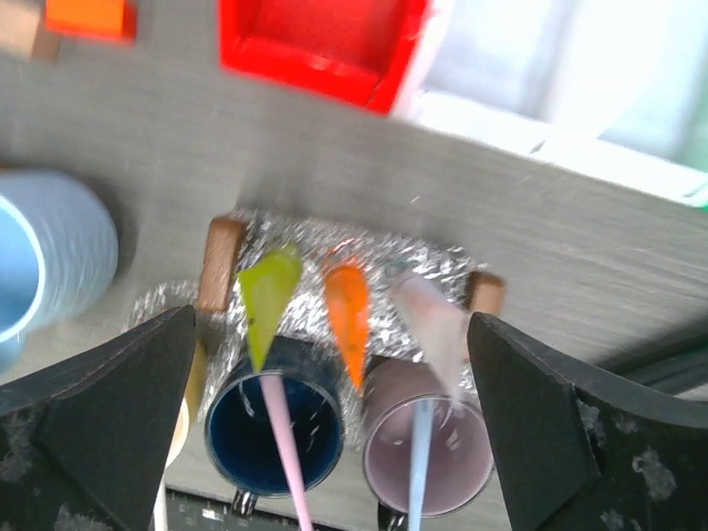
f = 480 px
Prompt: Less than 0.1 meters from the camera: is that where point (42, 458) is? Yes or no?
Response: Yes

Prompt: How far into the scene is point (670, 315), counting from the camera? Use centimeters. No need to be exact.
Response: 41 centimeters

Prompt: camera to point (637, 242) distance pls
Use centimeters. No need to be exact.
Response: 39 centimeters

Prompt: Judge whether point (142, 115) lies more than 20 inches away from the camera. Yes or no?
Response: No

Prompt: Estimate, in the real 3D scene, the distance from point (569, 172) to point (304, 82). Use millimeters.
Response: 216 millimeters

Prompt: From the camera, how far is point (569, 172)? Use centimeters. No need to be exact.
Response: 38 centimeters

